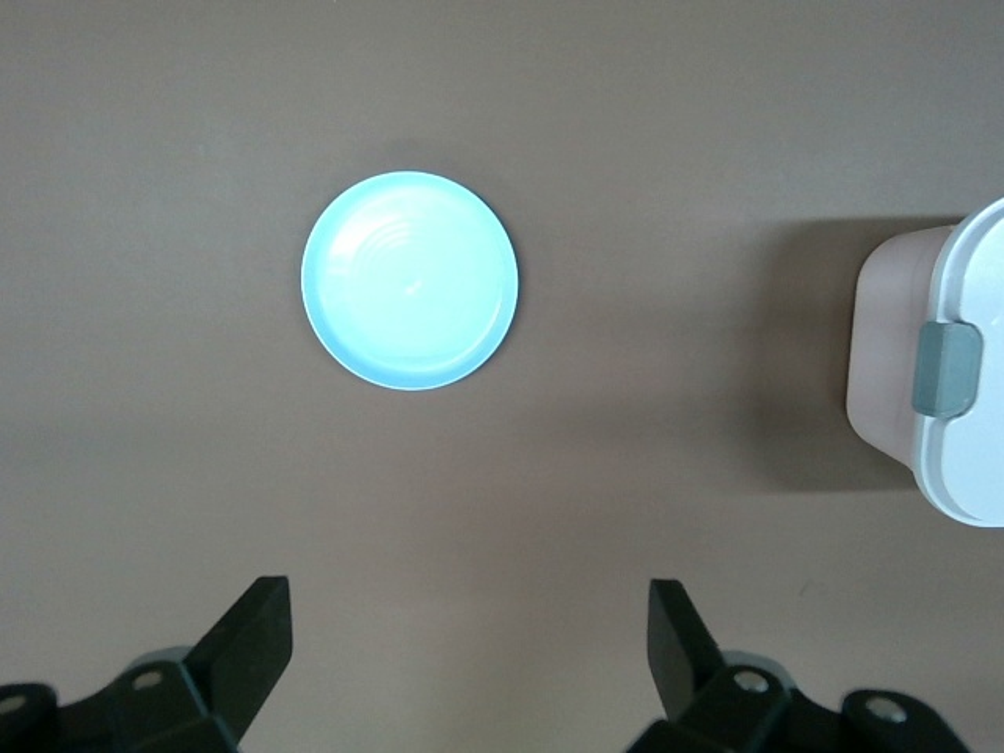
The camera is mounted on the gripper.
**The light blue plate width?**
0.184 m

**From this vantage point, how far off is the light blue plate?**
0.528 m

